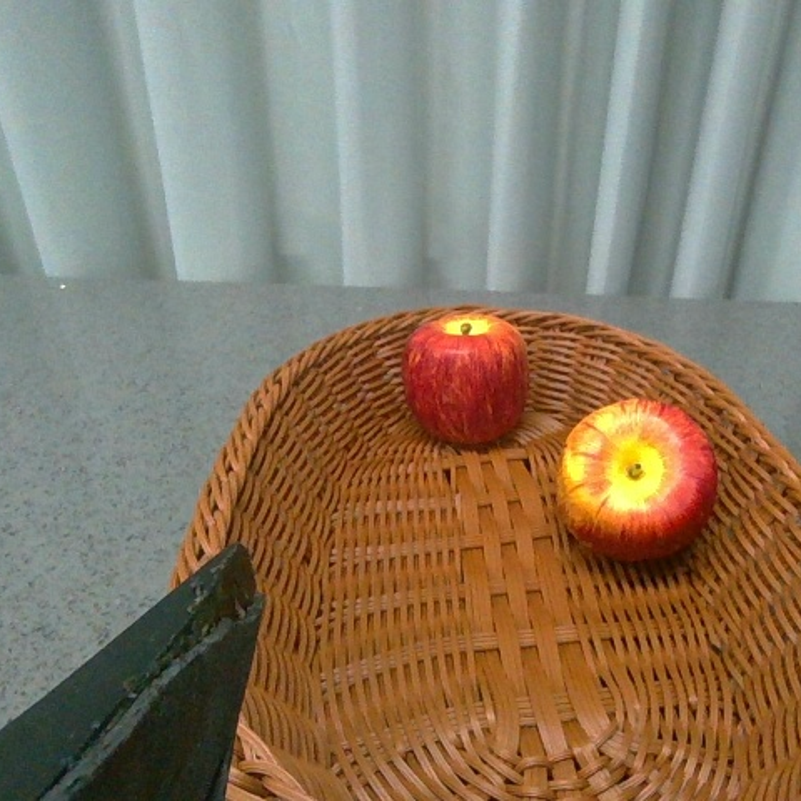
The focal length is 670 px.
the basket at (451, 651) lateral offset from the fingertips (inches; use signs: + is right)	-0.5
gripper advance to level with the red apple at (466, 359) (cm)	22.9
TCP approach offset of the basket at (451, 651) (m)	0.098
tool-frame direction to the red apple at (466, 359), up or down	down
